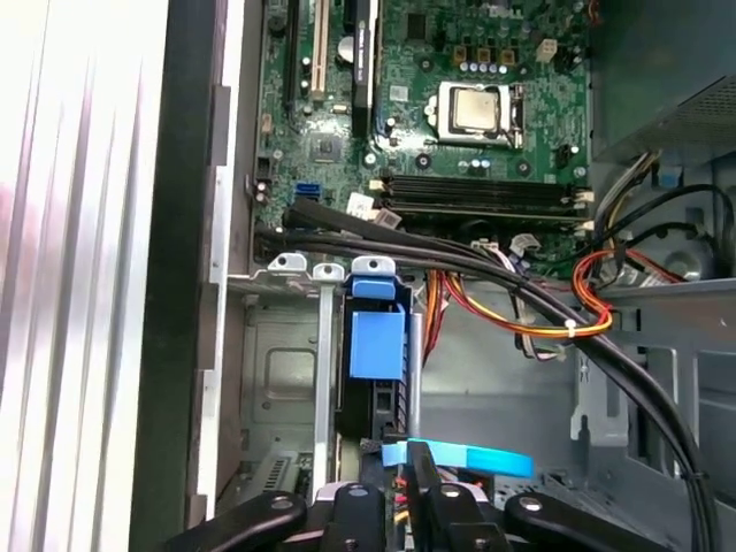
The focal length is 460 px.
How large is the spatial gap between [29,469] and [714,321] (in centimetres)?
43.3

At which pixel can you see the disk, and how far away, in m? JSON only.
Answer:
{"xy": [372, 405], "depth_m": 0.181}

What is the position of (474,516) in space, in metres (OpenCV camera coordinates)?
(0.023, 0.051, 0.098)

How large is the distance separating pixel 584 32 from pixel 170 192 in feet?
1.12

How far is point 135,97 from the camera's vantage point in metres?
0.34

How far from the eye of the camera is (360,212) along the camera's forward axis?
266 mm

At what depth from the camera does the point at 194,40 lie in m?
0.17

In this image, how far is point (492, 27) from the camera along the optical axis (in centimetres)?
34.3

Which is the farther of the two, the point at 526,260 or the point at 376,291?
the point at 526,260

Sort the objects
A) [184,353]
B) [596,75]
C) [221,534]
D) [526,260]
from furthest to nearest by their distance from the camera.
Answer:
[596,75], [526,260], [184,353], [221,534]

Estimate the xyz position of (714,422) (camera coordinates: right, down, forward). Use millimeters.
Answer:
(207, 84, 269)

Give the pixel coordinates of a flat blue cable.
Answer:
(470, 461)

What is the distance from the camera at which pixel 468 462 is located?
167 millimetres

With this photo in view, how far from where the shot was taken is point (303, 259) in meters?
0.18

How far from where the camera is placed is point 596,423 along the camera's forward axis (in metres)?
0.28

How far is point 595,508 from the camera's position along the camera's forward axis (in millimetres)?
282

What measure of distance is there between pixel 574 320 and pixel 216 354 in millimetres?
190

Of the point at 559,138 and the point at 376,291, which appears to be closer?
the point at 376,291

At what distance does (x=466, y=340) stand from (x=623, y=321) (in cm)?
10.5
